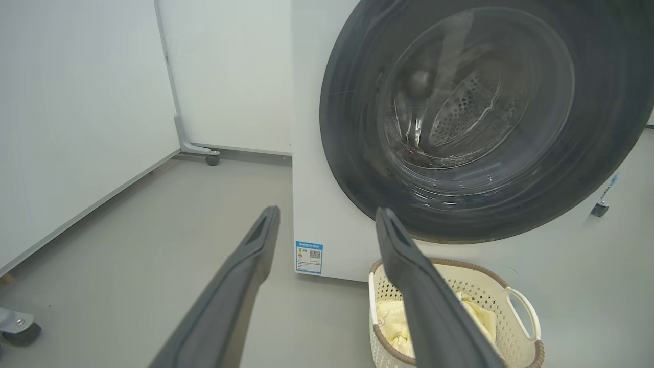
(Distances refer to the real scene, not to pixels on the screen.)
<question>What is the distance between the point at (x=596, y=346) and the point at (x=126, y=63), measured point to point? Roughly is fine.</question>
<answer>1520 mm</answer>
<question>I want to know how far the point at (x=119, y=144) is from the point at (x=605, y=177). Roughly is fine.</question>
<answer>1232 mm</answer>
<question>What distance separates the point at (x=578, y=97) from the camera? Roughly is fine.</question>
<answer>348 mm</answer>
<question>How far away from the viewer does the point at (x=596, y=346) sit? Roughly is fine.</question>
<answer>524 mm</answer>
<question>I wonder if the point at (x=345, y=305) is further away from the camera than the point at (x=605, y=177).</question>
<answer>yes</answer>
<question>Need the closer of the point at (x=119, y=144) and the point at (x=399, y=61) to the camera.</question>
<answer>the point at (x=399, y=61)</answer>
